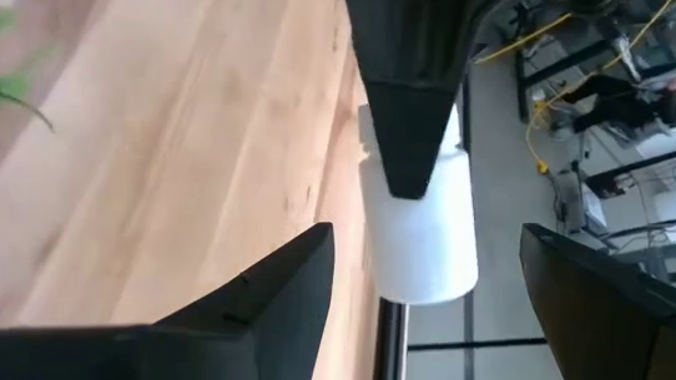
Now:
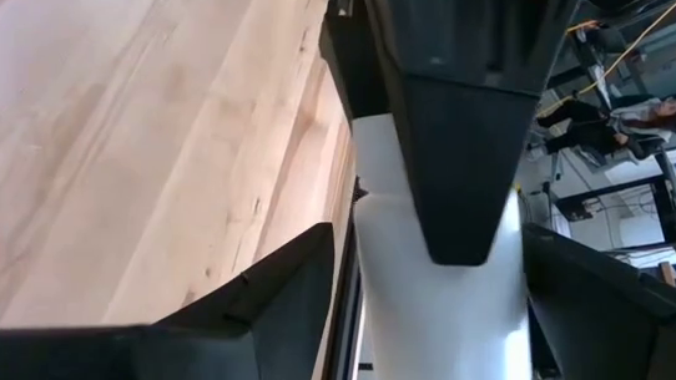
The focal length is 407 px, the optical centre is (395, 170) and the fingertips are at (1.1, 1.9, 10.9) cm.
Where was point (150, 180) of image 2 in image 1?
[220, 172]
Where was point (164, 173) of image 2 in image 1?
[230, 166]
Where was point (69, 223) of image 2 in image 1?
[162, 212]
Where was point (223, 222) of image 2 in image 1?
[282, 208]
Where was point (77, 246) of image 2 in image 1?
[170, 231]
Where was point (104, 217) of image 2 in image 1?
[187, 206]
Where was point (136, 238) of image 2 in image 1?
[214, 224]
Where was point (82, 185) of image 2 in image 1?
[168, 179]
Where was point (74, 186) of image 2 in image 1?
[162, 180]
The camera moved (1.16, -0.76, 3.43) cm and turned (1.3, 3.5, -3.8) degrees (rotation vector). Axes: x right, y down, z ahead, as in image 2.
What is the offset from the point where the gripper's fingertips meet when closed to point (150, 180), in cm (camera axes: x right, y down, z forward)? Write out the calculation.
Match in image 1: (220, 172)
Lens distortion: small
Without the rotation = (220, 172) rotated by (-1.3, -3.5, 3.8) degrees = (190, 169)
Shift in x = 190 − 150 = 40 px
Pixels from centre = 190 − 395 = -205 px
Depth = (focal length × move right − pixels from centre × move ahead) / shift = (407 × 1.16 − (-205) × 3.43) / 40 = (472.12 − (-703.15)) / 40 = 1175.27 / 40 = 29.4 cm
Right of the camera ≈ -17.9 cm
Down from the camera ≈ 0.7 cm
Offset = (right, down, depth) − fingertips = (-17.9, 0.7, 29.4) − (1.1, 1.9, 10.9) = (-19.0, -1.2, 18.5) cm
Between the fingers? no
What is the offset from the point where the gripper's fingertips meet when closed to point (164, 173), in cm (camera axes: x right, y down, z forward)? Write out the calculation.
Match in image 1: (230, 166)
Lens distortion: small
Without the rotation = (230, 166) rotated by (-1.3, -3.5, 3.8) degrees = (201, 163)
Shift in x = 201 − 164 = 37 px
Pixels from centre = 201 − 395 = -194 px
Depth = (focal length × move right − pixels from centre × move ahead) / shift = (407 × 1.16 − (-194) × 3.43) / 37 = (472.12 − (-665.42)) / 37 = 1137.54 / 37 = 30.7 cm
Right of the camera ≈ -17.6 cm
Down from the camera ≈ 0.3 cm
Offset = (right, down, depth) − fingertips = (-17.6, 0.3, 30.7) − (1.1, 1.9, 10.9) = (-18.7, -1.6, 19.8) cm
Between the fingers? no
